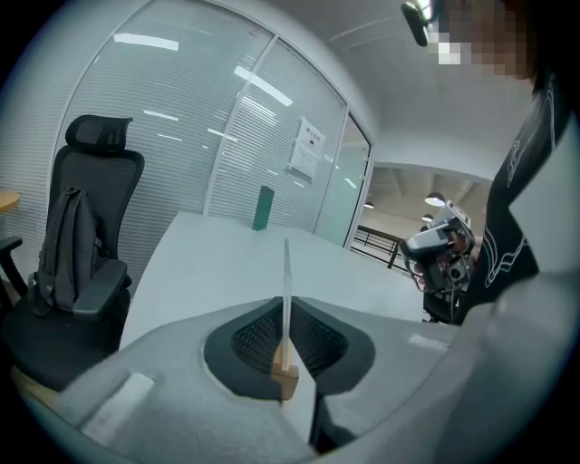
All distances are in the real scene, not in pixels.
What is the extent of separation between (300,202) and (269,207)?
451 millimetres

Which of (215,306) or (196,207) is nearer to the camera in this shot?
(215,306)

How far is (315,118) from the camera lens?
1057mm

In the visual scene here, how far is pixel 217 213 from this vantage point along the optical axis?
32.53 inches

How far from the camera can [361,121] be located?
56.45 inches

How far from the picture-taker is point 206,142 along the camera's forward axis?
2.171ft

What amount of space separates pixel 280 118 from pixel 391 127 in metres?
2.215

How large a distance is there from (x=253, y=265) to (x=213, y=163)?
0.716 meters

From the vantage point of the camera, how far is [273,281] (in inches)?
12.28

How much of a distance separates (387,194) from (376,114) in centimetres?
410.6

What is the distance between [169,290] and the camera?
0.566ft

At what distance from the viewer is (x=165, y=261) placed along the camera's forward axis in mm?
236

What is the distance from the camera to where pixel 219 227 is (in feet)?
2.023

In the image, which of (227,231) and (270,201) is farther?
(270,201)

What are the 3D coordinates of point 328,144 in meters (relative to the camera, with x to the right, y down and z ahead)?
(0.410, -0.875, 1.242)

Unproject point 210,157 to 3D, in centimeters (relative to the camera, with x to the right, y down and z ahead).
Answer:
(-47.1, -43.9, 70.7)

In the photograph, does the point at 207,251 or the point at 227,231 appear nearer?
the point at 207,251
